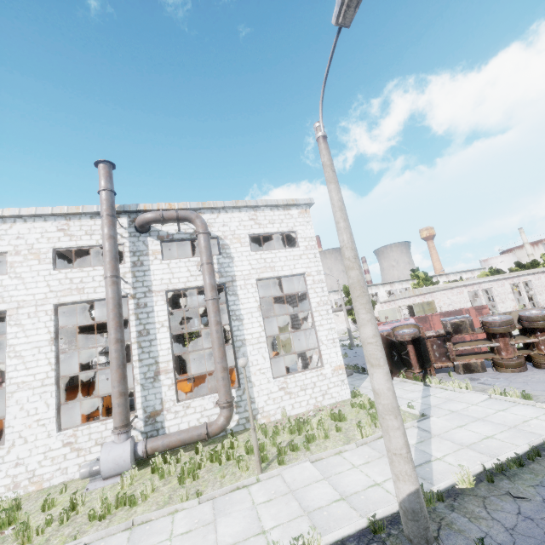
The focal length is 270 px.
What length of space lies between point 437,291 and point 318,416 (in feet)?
82.1

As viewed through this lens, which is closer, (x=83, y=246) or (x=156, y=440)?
(x=156, y=440)

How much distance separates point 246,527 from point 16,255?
44.4 ft

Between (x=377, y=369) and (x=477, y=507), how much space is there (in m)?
3.51

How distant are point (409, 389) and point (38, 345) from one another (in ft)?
56.0

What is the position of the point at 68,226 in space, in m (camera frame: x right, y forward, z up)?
(-9.43, 12.59, 2.14)

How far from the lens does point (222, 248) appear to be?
14.3 m

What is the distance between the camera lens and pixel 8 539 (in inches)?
290

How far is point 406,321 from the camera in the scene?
17.4m

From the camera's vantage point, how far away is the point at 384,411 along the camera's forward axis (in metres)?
5.38

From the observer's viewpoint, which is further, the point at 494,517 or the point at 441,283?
the point at 441,283

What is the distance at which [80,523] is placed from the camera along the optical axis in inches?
297

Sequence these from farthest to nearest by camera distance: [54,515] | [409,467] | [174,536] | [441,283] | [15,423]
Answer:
[441,283], [15,423], [54,515], [174,536], [409,467]

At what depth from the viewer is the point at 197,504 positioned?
7.36 metres

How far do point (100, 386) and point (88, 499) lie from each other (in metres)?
16.7

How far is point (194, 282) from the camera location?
13.5 m

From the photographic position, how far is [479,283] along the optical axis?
1114 inches

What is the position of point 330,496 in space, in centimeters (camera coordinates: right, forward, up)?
(144, 671, -553)

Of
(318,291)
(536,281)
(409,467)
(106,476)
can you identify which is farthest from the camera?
(536,281)

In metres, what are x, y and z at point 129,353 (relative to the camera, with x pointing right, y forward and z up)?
(-14.37, 27.30, -8.15)

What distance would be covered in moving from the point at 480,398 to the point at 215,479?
1053 cm

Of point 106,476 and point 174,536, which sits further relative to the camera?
point 106,476

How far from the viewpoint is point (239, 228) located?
1487 cm
